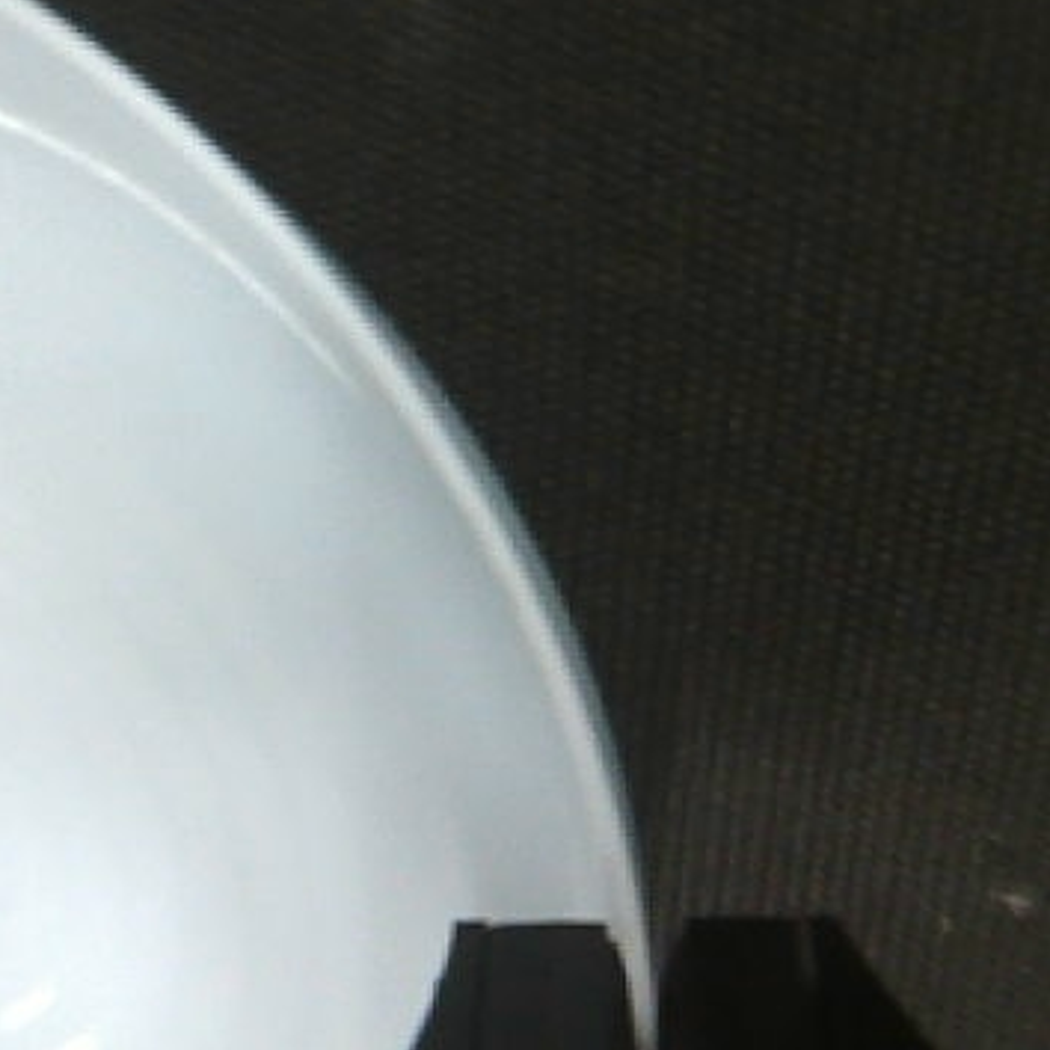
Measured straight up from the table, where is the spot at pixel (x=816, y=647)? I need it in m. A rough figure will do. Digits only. 0.00
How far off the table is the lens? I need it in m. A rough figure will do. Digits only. 0.14
